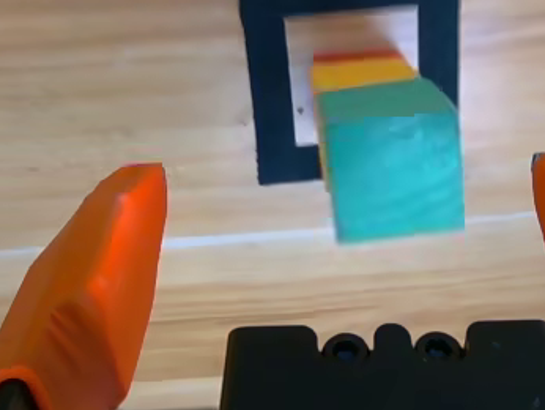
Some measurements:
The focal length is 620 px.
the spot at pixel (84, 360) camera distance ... 10.0 cm
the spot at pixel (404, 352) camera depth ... 7.9 cm
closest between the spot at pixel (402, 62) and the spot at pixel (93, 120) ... the spot at pixel (402, 62)
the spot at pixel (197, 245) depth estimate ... 33.8 cm
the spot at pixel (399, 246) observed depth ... 33.4 cm
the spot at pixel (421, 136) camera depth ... 18.9 cm
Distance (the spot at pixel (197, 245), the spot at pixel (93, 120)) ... 8.4 cm
